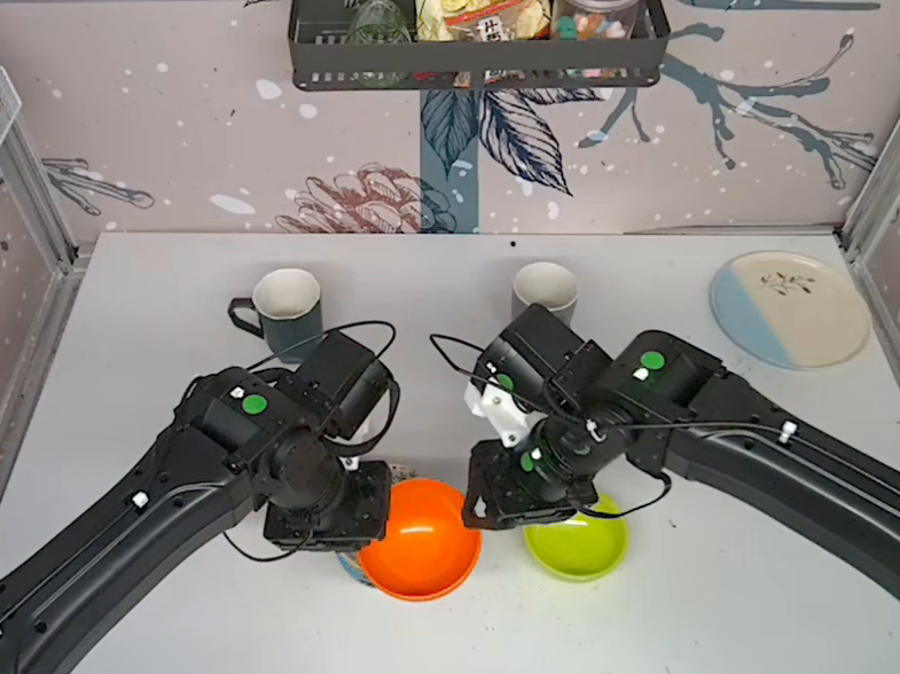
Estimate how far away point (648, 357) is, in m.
0.55
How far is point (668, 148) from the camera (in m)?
1.20
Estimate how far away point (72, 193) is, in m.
1.20
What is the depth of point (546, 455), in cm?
63.8
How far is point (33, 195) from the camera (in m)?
1.18
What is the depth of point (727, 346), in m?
1.11
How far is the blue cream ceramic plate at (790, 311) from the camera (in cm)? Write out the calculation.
Endpoints: (712, 311), (869, 311)
Actual size ≈ 22.0 cm
Size in pixels = 869 − 712 = 157 px
Focal length ≈ 830 px
Depth = focal length × actual size / size in pixels = 830 × 22.0 / 157 = 116.3 cm
